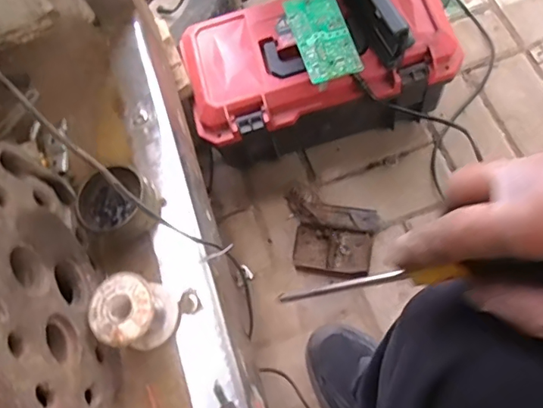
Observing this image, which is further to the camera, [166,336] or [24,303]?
[166,336]

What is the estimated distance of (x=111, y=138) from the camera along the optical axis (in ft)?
1.646

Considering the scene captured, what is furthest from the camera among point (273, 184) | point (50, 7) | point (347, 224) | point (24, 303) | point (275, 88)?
point (273, 184)

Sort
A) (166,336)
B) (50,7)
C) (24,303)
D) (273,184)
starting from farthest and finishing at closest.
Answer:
1. (273,184)
2. (50,7)
3. (166,336)
4. (24,303)

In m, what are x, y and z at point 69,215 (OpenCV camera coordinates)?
(-0.174, 0.010, 0.431)

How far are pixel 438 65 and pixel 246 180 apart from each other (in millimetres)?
332

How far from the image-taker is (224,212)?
0.791 meters

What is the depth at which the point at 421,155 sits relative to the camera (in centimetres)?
76.0

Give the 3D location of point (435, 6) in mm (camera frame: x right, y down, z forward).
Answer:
(212, -254, 645)

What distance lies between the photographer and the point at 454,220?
20.9cm

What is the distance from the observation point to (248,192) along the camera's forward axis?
0.791m

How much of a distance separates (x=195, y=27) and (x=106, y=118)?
0.834 feet

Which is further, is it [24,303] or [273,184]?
[273,184]

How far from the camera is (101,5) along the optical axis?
0.536m

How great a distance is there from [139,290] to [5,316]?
10.0 cm

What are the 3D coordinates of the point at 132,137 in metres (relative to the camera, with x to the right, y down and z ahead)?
(-0.137, -0.065, 0.494)

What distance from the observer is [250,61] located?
67.1 centimetres

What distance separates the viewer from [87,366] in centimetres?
37.3

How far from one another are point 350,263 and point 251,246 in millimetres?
150

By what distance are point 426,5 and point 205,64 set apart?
0.300 meters

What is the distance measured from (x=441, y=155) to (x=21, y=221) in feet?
1.973

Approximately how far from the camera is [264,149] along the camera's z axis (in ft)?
2.352

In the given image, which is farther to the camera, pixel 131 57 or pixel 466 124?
pixel 466 124
